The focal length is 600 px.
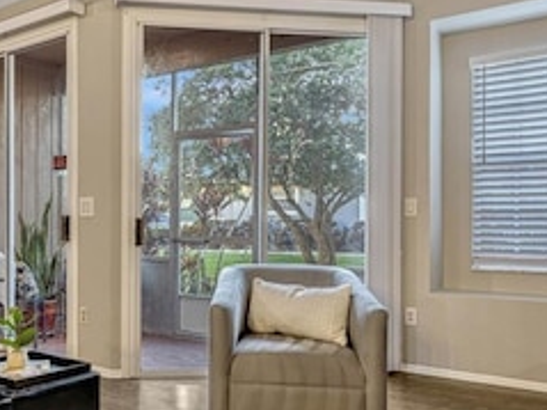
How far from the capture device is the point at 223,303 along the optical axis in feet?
9.70

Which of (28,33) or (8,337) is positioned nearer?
(8,337)

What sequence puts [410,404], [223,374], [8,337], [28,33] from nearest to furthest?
[8,337], [223,374], [410,404], [28,33]

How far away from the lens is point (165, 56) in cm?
425

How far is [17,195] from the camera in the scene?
4703 millimetres

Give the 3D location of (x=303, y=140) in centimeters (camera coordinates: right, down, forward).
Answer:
(17, -46, 445)

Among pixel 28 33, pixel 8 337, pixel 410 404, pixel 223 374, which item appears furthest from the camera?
pixel 28 33

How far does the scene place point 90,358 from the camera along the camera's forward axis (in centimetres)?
409

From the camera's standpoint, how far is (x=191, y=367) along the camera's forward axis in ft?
13.7

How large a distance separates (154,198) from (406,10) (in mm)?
2215

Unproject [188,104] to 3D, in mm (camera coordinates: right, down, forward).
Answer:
(-644, -732, 4315)

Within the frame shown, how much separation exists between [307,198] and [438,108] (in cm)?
117

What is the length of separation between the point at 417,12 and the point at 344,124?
0.94 metres

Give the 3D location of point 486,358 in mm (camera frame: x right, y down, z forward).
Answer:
(1333, 1006, 4325)

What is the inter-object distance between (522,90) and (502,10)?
1.96 feet

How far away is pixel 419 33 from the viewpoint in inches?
179

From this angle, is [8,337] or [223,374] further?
[223,374]

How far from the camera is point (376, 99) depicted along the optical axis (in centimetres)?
450

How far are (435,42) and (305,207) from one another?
1531 mm

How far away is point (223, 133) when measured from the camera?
4.34 metres

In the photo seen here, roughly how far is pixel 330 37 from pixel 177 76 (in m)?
1.15

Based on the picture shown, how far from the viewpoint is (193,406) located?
11.3ft
